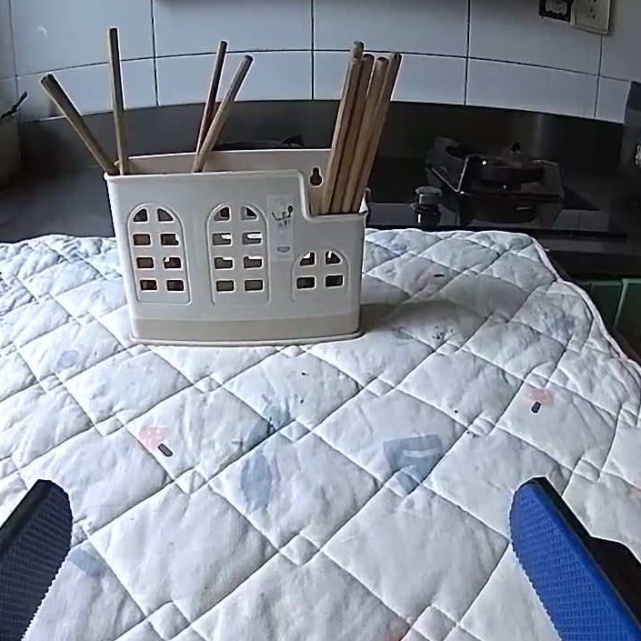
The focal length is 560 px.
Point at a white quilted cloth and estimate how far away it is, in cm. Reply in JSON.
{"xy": [290, 559], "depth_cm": 27.4}
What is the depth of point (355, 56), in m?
0.293
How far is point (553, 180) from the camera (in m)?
0.867
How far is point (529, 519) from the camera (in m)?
0.101
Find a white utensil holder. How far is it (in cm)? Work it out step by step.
Pixel: (230, 255)
Endpoints: (120, 252), (363, 243)
Size in the image = √((363 − 120)² + (252 − 243)²) = 243 px
Physical size ≈ 18.8 cm
Depth = focal length × physical size / size in the image = 560 × 18.8 / 243 = 43.3 cm
